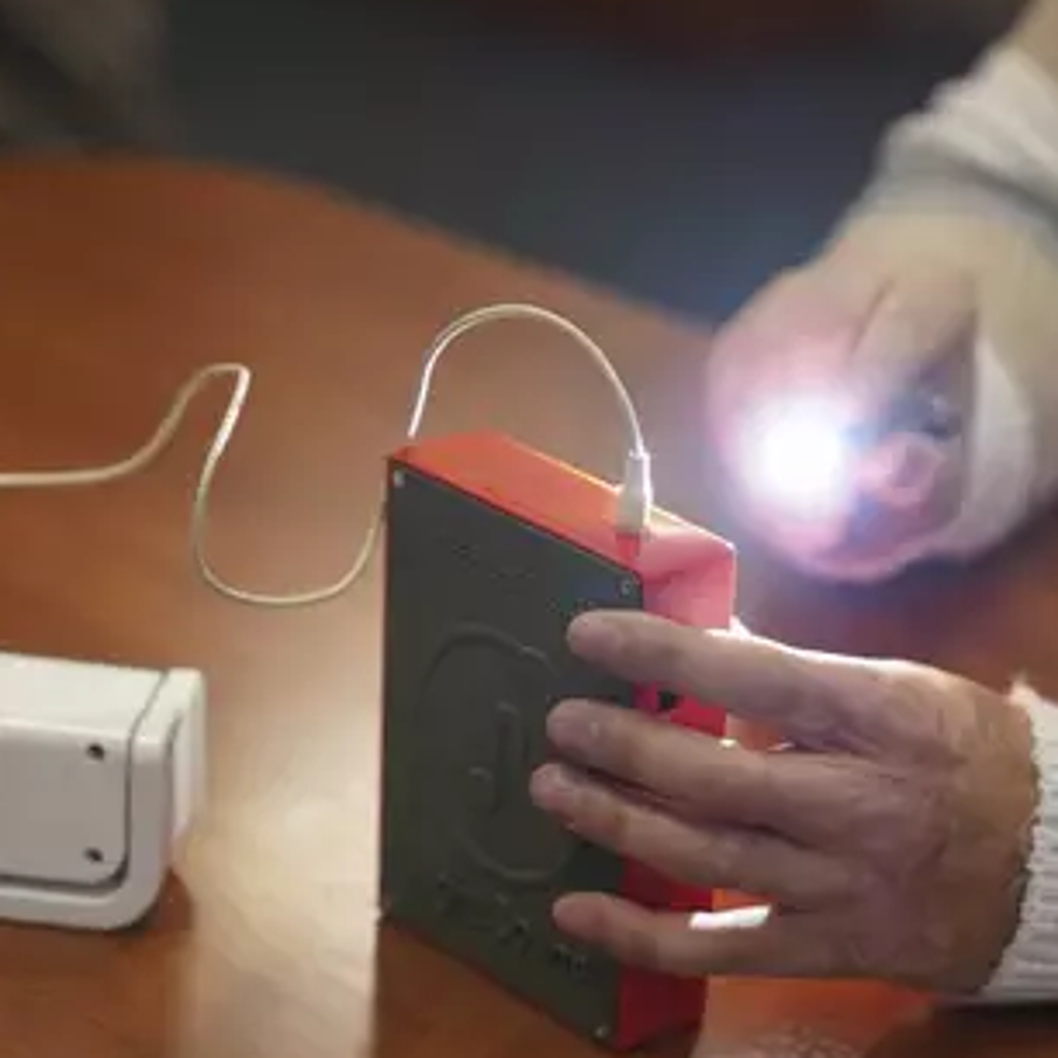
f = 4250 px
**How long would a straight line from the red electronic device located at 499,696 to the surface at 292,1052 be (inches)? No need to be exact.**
Just about 5 in.

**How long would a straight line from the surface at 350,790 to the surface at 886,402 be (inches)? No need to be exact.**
Just about 12 in.

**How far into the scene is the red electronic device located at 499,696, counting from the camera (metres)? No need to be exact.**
Maybe 1.40 m.

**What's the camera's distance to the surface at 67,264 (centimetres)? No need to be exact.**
Estimated at 193 cm.

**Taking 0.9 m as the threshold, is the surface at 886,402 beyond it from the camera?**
Yes.

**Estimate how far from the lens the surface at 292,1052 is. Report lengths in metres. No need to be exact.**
1.38 m or so.

